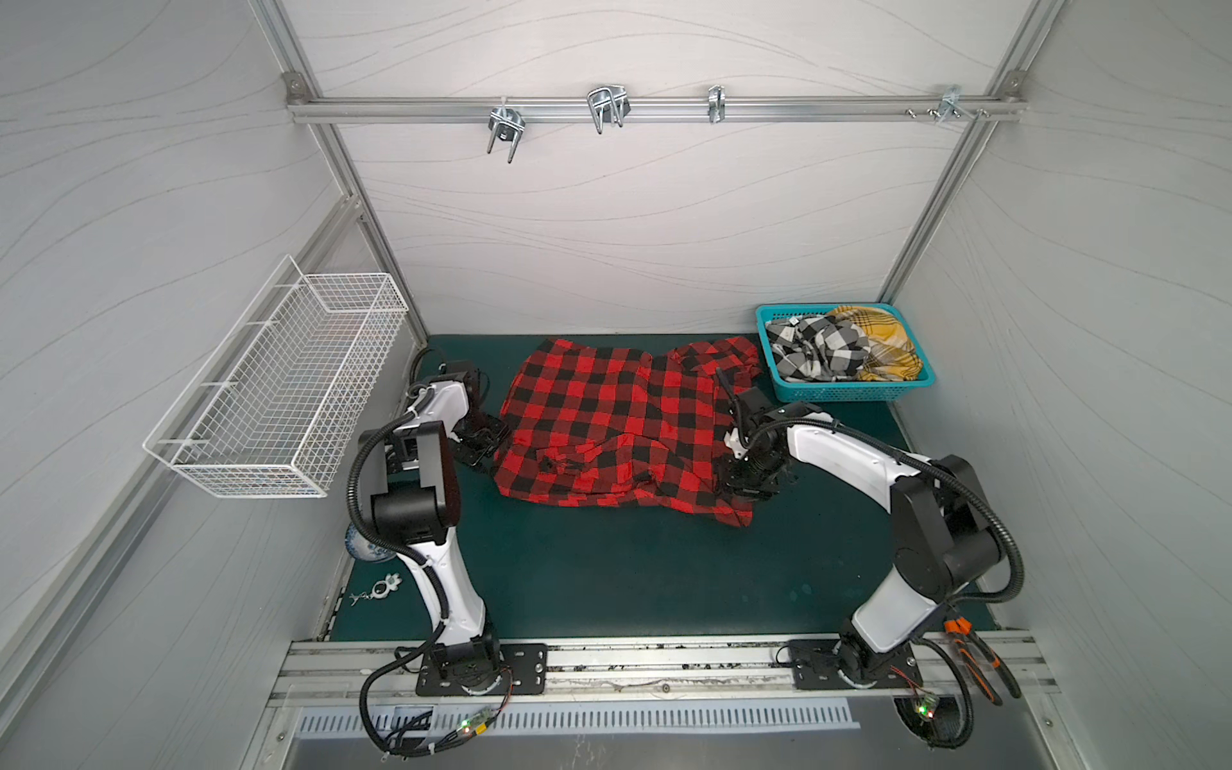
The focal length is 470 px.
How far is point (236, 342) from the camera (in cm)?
67.3
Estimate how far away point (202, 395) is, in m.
0.610
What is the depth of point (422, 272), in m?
1.116
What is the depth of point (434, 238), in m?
1.050
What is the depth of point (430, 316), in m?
1.235
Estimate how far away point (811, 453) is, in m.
0.631
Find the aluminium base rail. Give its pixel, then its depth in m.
(314, 673), 0.760 m
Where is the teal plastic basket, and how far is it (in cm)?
(797, 391), 105.6 cm
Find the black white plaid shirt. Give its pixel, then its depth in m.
(804, 348), 1.126 m
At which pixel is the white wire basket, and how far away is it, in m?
(276, 403), 0.701 m
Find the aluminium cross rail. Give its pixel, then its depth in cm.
(298, 108), 78.7 cm
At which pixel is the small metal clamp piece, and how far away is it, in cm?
(380, 590), 81.8 cm
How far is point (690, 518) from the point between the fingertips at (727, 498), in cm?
8.2
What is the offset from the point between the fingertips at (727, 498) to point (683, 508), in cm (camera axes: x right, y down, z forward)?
-8.1, 3.0, 3.6
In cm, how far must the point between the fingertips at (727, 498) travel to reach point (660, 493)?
12.8
